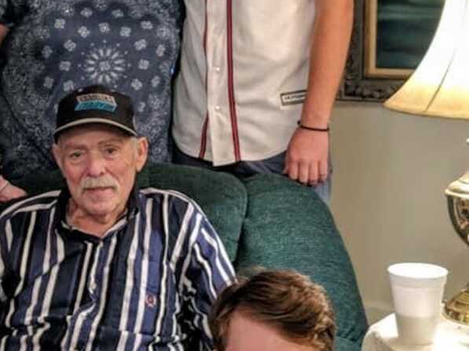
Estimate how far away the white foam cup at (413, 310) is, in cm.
194.8
